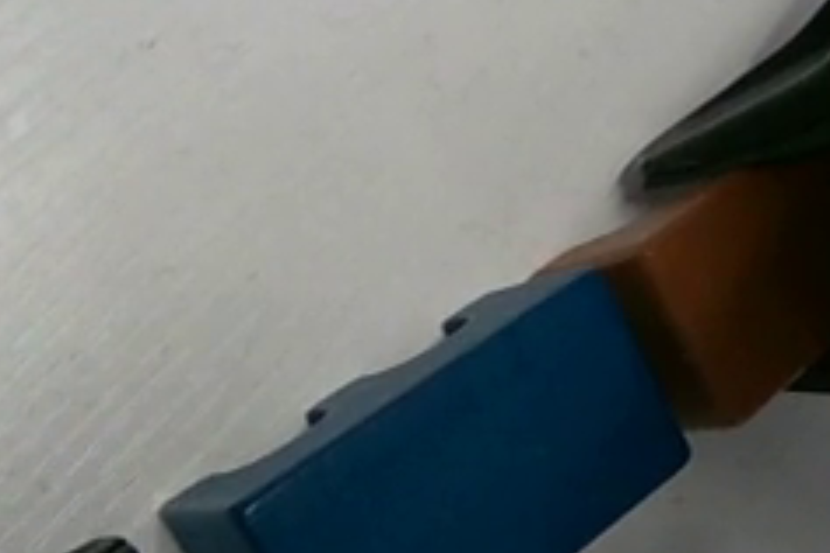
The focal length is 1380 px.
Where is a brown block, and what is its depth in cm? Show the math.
Position in the image: (737, 278)
Edge pixels: (725, 181), (814, 360)
Size in pixels = sqrt((814 - 725)^2 + (360 - 181)^2) = 200 px
Physical size ≈ 2.9 cm
Depth = focal length * physical size / size in pixels = 1380 * 2.9 / 200 = 20.0 cm
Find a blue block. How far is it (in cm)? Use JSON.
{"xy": [474, 463], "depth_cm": 16.9}
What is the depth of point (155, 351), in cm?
17.8
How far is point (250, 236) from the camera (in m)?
0.186
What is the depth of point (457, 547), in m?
0.167
